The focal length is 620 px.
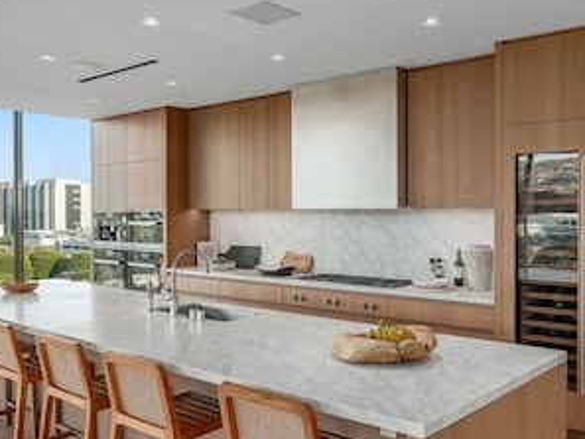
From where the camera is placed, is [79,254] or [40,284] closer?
[40,284]

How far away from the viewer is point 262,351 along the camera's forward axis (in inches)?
98.6

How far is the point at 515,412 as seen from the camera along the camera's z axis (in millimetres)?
2030

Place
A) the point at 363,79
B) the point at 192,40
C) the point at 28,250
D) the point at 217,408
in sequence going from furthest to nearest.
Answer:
the point at 28,250 → the point at 363,79 → the point at 192,40 → the point at 217,408

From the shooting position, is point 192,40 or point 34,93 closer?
point 192,40

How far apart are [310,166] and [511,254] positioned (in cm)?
205

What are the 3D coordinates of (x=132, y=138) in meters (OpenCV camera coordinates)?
(-1.75, -0.89, 6.94)

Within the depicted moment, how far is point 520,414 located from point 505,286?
1939mm

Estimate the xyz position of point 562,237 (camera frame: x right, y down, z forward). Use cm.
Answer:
(166, 11, 368)

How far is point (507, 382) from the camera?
199cm

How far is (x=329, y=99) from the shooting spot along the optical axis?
5158mm

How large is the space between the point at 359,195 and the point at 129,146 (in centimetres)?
315

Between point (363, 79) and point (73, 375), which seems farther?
point (363, 79)

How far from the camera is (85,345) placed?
9.25ft

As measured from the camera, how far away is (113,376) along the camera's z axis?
97.6 inches

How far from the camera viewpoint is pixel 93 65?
4792 mm

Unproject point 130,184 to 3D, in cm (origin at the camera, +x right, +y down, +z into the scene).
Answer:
(-177, -39, 694)

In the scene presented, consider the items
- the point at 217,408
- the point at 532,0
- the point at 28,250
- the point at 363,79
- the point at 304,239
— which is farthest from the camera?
the point at 28,250

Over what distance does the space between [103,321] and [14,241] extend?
4378 mm

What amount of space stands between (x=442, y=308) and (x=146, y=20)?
105 inches

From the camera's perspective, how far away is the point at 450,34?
382 centimetres

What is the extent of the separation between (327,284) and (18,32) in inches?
110

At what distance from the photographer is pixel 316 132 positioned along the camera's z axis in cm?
527
